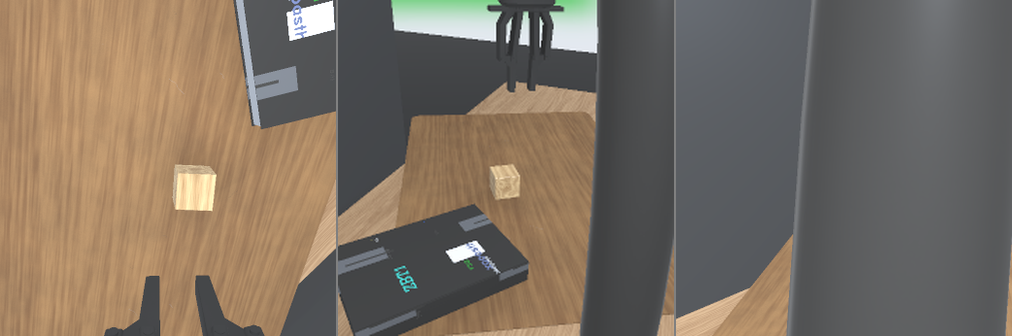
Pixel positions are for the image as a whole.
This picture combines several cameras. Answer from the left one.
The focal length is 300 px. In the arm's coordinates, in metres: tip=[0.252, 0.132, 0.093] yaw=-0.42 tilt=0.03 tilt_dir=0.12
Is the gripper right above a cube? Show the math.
Cube: pixel (193, 187)
Where the gripper would land: (164, 199)
Gap right in the image: about 0.024 m
Gap up in the image: about 0.024 m
Image right, in the arm's axes = (cos(yaw), sin(yaw)) = (cos(-0.42), sin(-0.42)) = (0.913, -0.408)
Image up, in the arm's axes = (-sin(yaw), cos(yaw)) = (0.408, 0.913)
Move = gap right * image right + gap up * image up = 0.024 * (0.913, -0.408) + 0.024 * (0.408, 0.913) = (0.032, 0.012) m
Goal = tip + move = (0.252, 0.132) + (0.032, 0.012) = (0.284, 0.144) m
Distance to move = sqrt(0.032^2 + 0.012^2) = 0.034 m
Lined up (within 0.02 m)? 0.034 >= 0.02, so no
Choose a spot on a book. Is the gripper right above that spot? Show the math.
Book: pixel (321, 55)
Where the gripper would land: (164, 199)
Gap right in the image: about 0.129 m
Gap up in the image: about 0.134 m
Image right, in the arm's axes = (cos(yaw), sin(yaw)) = (cos(-0.42), sin(-0.42)) = (0.913, -0.408)
Image up, in the arm's axes = (-sin(yaw), cos(yaw)) = (0.408, 0.913)
Move = gap right * image right + gap up * image up = 0.129 * (0.913, -0.408) + 0.134 * (0.408, 0.913) = (0.172, 0.070) m
Goal = tip + move = (0.252, 0.132) + (0.172, 0.070) = (0.424, 0.202) m
Distance to move = sqrt(0.172^2 + 0.070^2) = 0.186 m
Lined up (within 0.02 m)? 0.186 >= 0.02, so no
